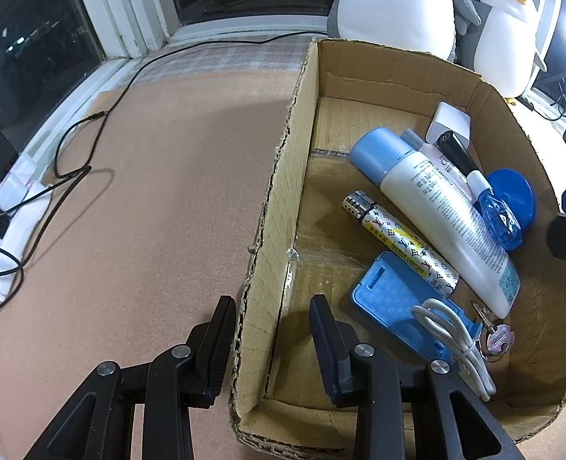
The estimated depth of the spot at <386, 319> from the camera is 0.12 metres.
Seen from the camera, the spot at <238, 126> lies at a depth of 0.21 metres.
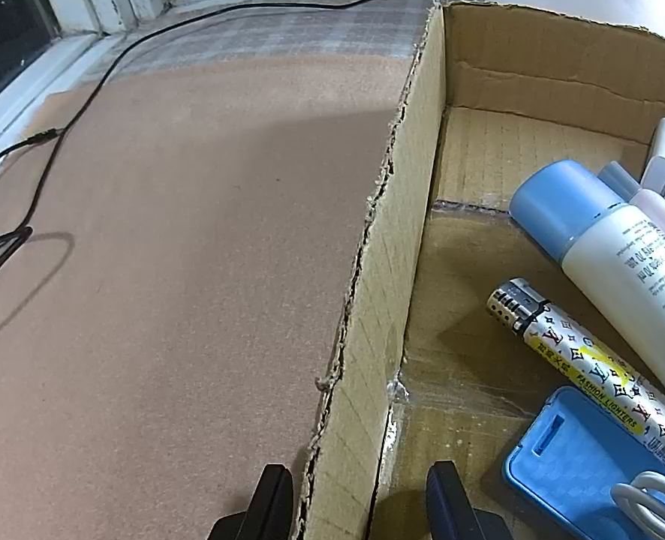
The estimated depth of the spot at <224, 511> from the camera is 0.13 metres.
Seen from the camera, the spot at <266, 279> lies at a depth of 0.18 metres.
